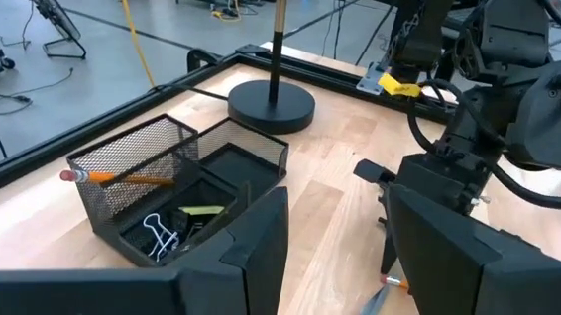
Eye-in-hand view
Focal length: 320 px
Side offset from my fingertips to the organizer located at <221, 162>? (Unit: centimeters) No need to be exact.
13 cm left
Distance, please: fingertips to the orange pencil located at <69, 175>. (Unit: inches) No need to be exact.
about 8 in
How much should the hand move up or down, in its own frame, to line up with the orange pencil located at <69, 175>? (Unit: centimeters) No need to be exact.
4 cm down
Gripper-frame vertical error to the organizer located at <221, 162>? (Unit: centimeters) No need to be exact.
13 cm down
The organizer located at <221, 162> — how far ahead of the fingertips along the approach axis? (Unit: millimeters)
about 310 mm
